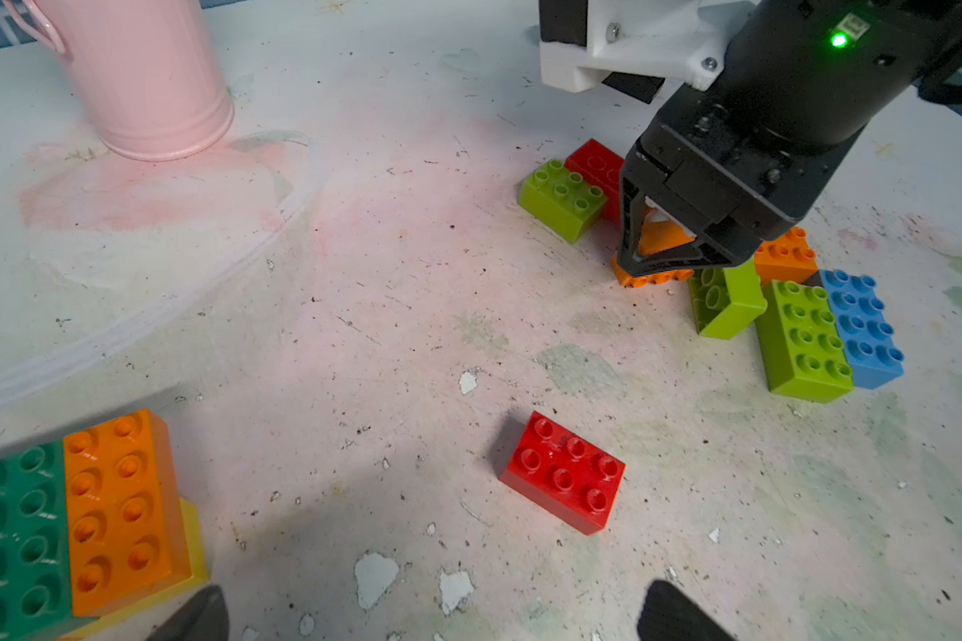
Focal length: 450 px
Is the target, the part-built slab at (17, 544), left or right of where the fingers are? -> Left
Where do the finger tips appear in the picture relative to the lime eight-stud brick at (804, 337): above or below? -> Below
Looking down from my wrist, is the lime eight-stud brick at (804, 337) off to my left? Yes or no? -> No
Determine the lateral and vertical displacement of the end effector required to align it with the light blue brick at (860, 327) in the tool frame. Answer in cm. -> Right 23.9 cm; down 2.2 cm
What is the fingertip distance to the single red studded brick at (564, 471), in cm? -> 12.0 cm
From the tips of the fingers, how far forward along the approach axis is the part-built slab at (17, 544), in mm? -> 49 mm
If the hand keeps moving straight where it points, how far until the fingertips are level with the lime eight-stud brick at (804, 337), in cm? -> 15.6 cm
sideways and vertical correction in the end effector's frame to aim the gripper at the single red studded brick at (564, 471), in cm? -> Right 5.7 cm; down 5.4 cm
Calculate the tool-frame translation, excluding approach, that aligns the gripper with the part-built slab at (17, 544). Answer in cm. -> Left 14.9 cm; down 4.7 cm
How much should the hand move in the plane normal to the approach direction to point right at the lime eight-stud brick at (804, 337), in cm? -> Right 20.3 cm; down 2.5 cm
